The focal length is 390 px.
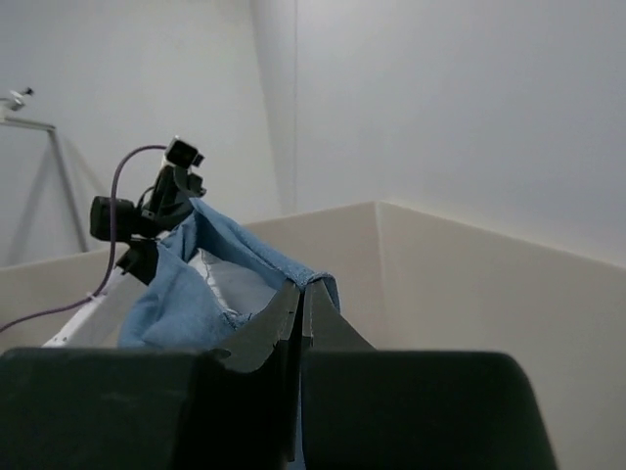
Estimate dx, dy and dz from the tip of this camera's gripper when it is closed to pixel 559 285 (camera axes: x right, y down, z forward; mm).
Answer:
(295, 45, 312)

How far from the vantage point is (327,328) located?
0.090 m

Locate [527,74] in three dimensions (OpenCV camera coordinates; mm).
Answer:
(256, -195, 473)

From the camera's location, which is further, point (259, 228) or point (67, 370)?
point (259, 228)

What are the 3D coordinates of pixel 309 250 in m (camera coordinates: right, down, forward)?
(-0.029, 0.043, 0.923)

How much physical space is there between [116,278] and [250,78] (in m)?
1.360

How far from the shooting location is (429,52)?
0.638m

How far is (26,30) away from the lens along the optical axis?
1547 mm

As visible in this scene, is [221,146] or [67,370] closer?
[67,370]

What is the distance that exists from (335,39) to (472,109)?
1.796 feet

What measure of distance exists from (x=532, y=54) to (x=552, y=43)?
2.7 centimetres

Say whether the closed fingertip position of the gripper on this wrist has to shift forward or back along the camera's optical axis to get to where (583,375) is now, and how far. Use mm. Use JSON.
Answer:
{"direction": "forward", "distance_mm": 302}

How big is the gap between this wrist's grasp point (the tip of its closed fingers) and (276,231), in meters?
0.748

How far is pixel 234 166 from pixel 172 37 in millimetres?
607

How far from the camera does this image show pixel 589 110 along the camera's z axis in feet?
1.349

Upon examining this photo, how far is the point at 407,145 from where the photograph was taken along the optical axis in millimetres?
761

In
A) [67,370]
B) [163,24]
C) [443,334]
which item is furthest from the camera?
[163,24]

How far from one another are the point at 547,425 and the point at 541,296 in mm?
187

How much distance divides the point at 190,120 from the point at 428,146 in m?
1.362

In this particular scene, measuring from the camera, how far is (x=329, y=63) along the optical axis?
1045 millimetres

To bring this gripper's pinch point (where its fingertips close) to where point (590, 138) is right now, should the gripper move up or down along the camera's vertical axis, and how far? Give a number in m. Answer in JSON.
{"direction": "up", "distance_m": 0.122}

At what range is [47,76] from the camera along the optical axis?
1.601 meters

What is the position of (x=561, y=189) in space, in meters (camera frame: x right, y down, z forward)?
(0.292, -0.052, 0.462)

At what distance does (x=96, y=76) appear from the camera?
1631 mm

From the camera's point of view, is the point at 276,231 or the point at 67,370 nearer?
the point at 67,370

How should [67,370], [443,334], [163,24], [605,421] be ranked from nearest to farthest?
[67,370] < [605,421] < [443,334] < [163,24]

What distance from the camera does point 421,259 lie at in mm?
769
